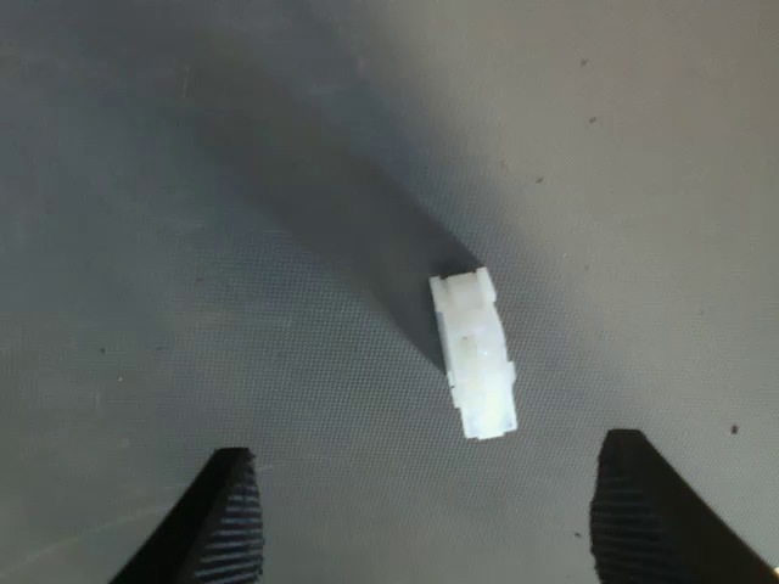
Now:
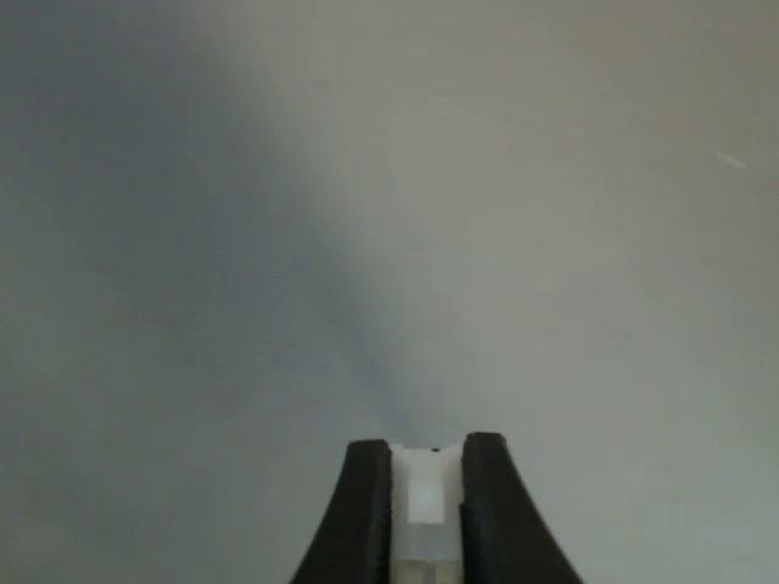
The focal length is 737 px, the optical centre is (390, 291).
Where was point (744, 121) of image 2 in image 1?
out of view
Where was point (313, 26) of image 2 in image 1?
out of view
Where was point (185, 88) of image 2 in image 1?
out of view
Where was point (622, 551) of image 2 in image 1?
[403, 427]
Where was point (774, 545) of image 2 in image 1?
[661, 407]
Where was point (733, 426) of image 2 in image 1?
[549, 204]
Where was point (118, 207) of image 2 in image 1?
out of view
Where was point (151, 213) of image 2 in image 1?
out of view
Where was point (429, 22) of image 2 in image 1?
out of view
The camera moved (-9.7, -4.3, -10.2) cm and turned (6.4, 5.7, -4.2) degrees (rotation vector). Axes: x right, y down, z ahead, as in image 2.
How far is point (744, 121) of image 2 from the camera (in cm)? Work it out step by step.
Match in image 1: out of view, so can't triangulate
Depth by eye ~ 21.2 cm
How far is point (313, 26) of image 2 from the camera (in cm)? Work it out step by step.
Match in image 1: out of view, so can't triangulate
Depth by eye ~ 19.6 cm
